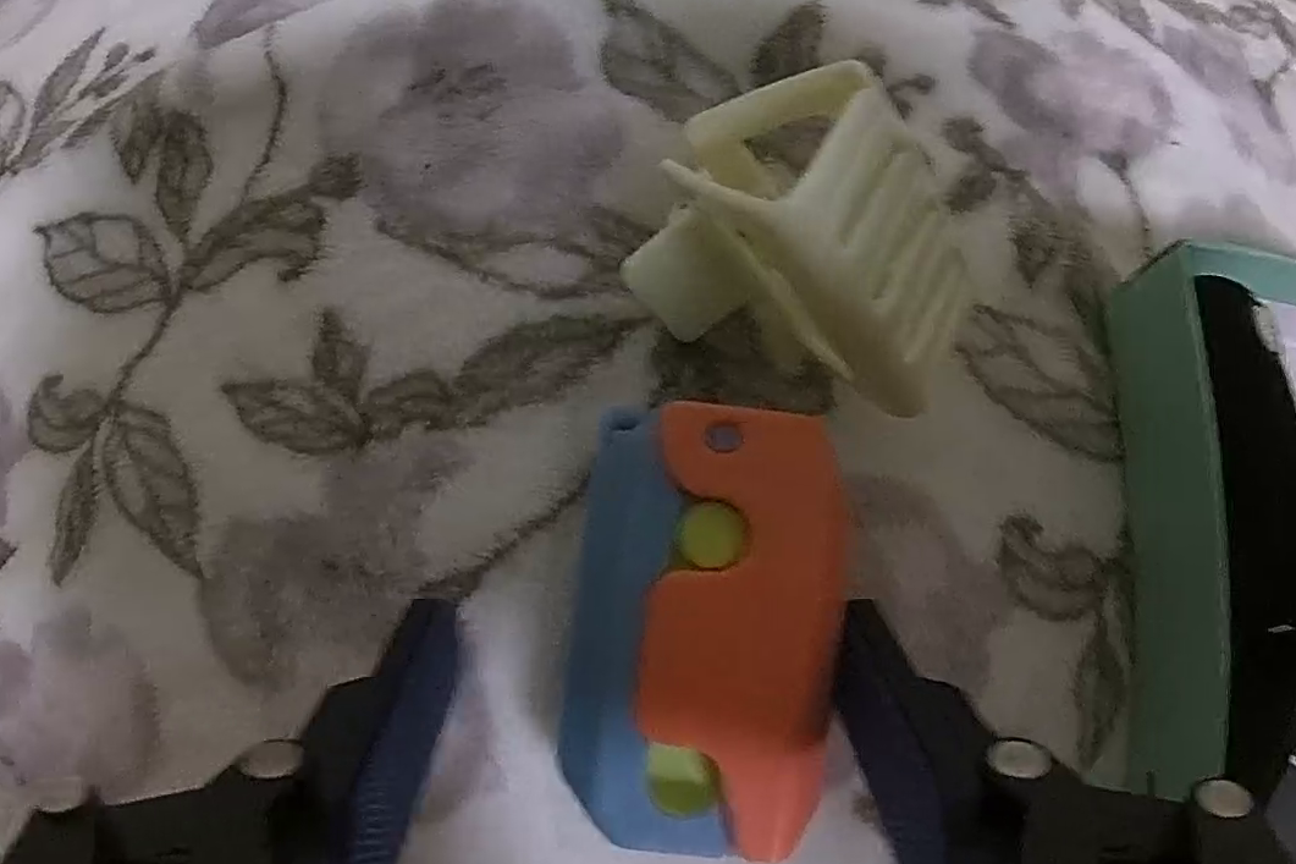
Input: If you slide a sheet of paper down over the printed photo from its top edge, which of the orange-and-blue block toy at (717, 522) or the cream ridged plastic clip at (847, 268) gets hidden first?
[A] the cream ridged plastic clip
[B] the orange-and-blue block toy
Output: A
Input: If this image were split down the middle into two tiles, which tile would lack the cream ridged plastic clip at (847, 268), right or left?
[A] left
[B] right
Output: A
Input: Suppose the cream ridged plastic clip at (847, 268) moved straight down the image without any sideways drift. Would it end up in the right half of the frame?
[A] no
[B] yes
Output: B
